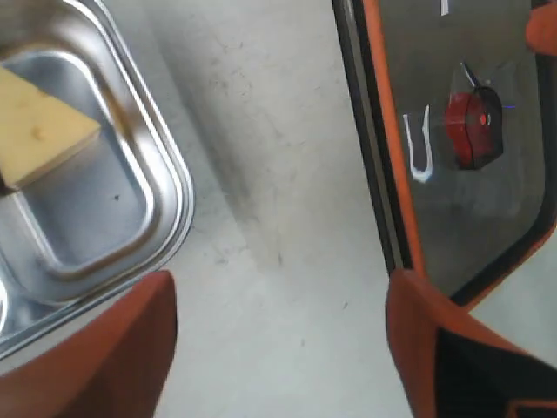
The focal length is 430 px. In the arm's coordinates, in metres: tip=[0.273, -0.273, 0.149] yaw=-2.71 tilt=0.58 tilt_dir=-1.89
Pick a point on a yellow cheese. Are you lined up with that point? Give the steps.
Yellow cheese: pixel (43, 131)
Spot straight below the gripper: (177, 254)
Offset right in the picture ~ -0.071 m
Offset up in the picture ~ 0.064 m
Picture right, in the arm's axes = (cos(yaw), sin(yaw)) = (cos(-2.71), sin(-2.71)) = (-0.908, -0.418)
Picture up, in the arm's axes = (-sin(yaw), cos(yaw)) = (0.418, -0.908)
Move = offset right * picture right + offset up * picture up = -0.071 * (-0.908, -0.418) + 0.064 * (0.418, -0.908) = (0.091, -0.028) m
Target = tip + move = (0.273, -0.273) + (0.091, -0.028) = (0.364, -0.301) m
Length of the move = sqrt(0.091**2 + (-0.028)**2) = 0.095 m
Lined up (within 0.02 m)? 0.095 >= 0.02, so no
